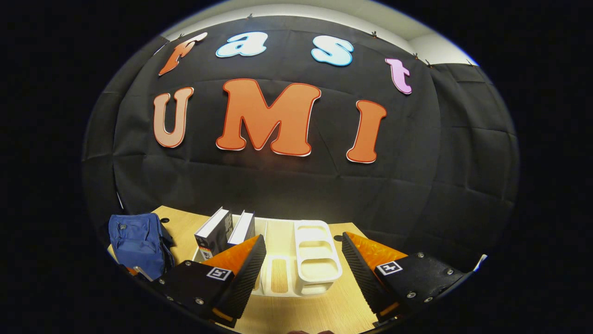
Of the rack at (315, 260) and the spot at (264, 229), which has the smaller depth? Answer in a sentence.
Comparing the rack at (315, 260) with the spot at (264, 229), the nearer to the camera is the rack at (315, 260).

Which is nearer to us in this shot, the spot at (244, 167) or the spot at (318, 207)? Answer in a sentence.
In the comparison between the spot at (244, 167) and the spot at (318, 207), the closer to the camera is the spot at (244, 167).

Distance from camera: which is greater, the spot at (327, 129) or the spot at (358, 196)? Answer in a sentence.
For the spot at (327, 129) versus the spot at (358, 196), the deeper object is the spot at (358, 196).

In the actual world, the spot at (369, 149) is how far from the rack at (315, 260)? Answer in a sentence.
The rack at (315, 260) lies at a distance from the spot at (369, 149) of about 50.6 centimeters.

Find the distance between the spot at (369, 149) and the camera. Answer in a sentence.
The camera is separated from the spot at (369, 149) by 56.8 centimeters.

